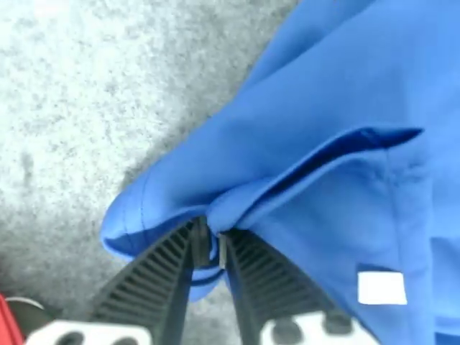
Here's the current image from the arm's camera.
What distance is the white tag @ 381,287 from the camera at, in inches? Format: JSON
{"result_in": 5.6}
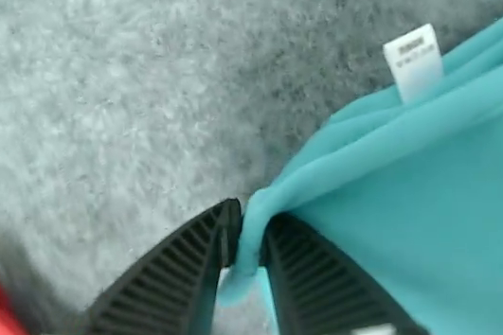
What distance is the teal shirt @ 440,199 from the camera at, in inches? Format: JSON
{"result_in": 4.8}
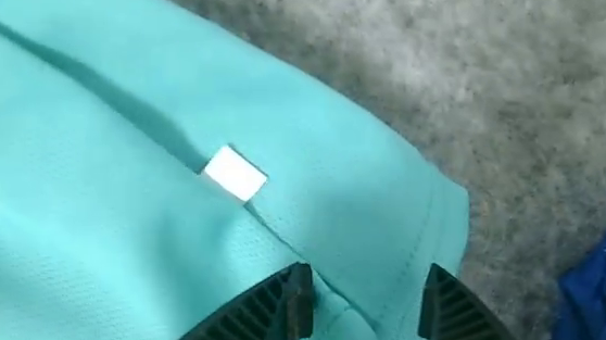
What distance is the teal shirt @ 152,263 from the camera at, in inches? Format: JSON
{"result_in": 4.7}
